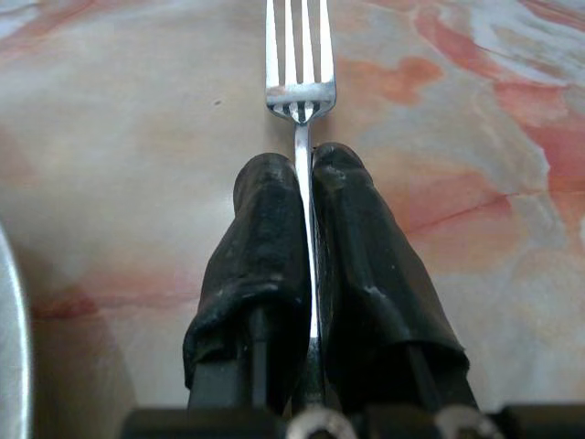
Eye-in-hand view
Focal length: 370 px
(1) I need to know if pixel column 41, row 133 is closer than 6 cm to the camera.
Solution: No
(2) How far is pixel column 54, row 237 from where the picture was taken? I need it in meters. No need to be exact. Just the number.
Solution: 0.09
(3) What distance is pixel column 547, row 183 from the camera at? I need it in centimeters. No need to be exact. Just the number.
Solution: 12
